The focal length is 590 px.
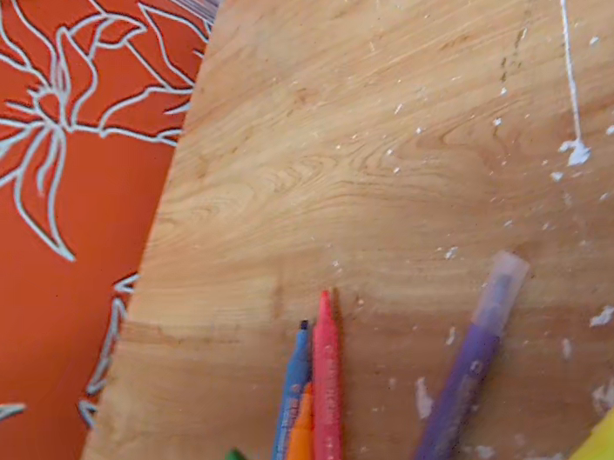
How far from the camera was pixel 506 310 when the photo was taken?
0.283 meters

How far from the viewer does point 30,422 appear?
68.1cm

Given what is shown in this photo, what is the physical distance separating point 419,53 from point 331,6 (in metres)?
0.168

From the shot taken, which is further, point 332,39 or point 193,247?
point 193,247

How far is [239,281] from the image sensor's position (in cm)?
51.1

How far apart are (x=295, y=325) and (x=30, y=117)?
0.477 m

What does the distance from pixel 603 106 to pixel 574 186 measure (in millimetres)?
40

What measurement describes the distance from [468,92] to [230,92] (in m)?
0.382

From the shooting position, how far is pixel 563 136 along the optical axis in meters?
0.292

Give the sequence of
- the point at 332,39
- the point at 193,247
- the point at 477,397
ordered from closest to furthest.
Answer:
the point at 477,397
the point at 332,39
the point at 193,247

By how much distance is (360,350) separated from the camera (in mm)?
364

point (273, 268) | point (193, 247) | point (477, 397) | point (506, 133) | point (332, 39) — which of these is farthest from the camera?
point (193, 247)

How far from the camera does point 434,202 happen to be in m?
0.353

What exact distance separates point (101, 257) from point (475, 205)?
0.549m

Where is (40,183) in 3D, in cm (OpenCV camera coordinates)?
(-32.3, -5.6, 71.1)

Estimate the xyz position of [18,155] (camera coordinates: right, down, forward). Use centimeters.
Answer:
(-34.5, -8.7, 69.9)

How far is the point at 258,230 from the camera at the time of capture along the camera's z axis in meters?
0.516

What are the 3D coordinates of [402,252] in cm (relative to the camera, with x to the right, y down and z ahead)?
(5.8, 1.1, 36.1)

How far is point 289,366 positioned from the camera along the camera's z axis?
398mm

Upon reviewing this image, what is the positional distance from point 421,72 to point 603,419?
0.241 m

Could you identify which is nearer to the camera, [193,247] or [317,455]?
[317,455]

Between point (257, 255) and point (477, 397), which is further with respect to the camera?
point (257, 255)

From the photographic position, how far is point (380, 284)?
0.368 meters
